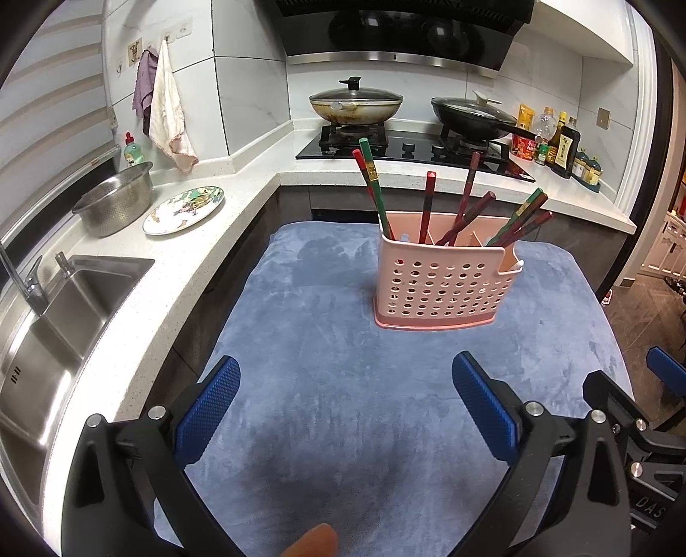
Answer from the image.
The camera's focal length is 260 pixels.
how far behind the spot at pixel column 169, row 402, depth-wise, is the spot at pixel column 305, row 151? 18.1 inches
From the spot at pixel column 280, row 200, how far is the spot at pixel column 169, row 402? 23.1 inches
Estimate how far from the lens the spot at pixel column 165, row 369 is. 11.8 inches
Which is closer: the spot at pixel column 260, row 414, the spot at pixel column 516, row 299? the spot at pixel column 260, row 414
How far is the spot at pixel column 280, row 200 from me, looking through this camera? 28.1 inches
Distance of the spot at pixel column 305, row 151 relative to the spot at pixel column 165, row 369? 28.2 inches
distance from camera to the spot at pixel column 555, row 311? 13.8 inches
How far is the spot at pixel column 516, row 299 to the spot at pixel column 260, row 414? 16.6 inches
